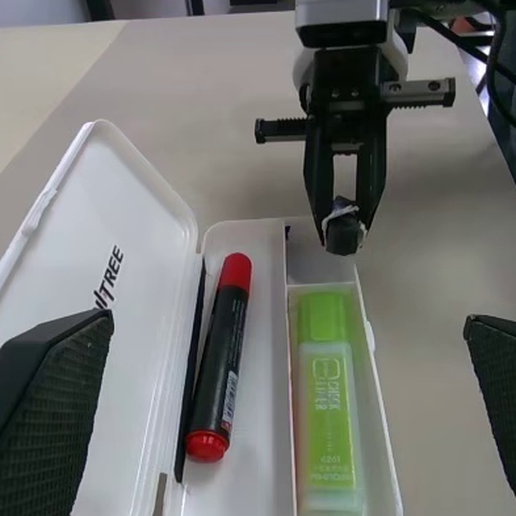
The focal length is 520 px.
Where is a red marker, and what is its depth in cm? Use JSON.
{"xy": [208, 440], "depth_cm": 20.7}
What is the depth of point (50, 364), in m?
0.07
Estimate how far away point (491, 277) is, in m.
0.28
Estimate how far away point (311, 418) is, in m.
0.22
